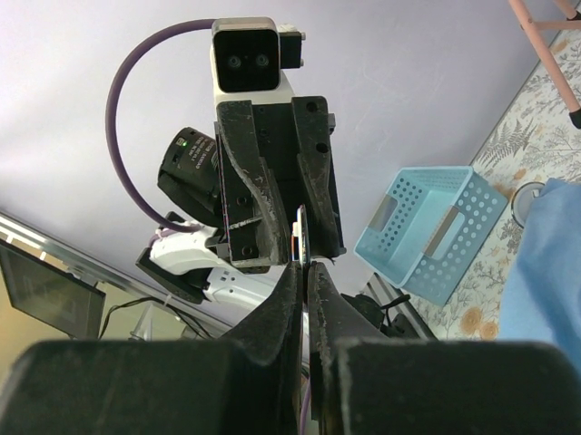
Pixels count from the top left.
Question: Estimate how far the spot at pixel x=462, y=205 lies from the spot at pixel x=456, y=211 in the physical scene. Use a full sentence.
Answer: The segment joining the spot at pixel x=456, y=211 and the spot at pixel x=462, y=205 has a length of 1.3 centimetres.

Question: Give the depth of the spot at pixel x=462, y=205 relative to the camera. Use a full sentence.
Answer: The spot at pixel x=462, y=205 is at a depth of 55.3 centimetres.

Question: Could you estimate how far the spot at pixel x=389, y=370 is from the camera? Use a full sentence.
Answer: The distance from the camera to the spot at pixel x=389, y=370 is 3.1 centimetres.

